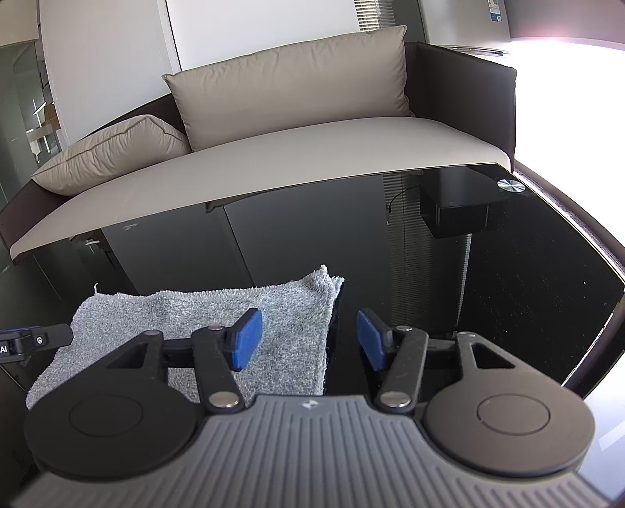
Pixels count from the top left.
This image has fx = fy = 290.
Question: Camera distance of the spot at pixel <370, 137> (metres)? Answer in JSON.
Answer: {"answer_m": 0.810}

Question: Am I right that the spot at pixel <546, 355> is closer to the camera than the spot at pixel <243, 41>, or not? Answer in JSON.
Answer: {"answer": true}

Question: Checking: how far is the spot at pixel <303, 24> from my camera right now (metres)? Answer in JSON.
Answer: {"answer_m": 1.228}

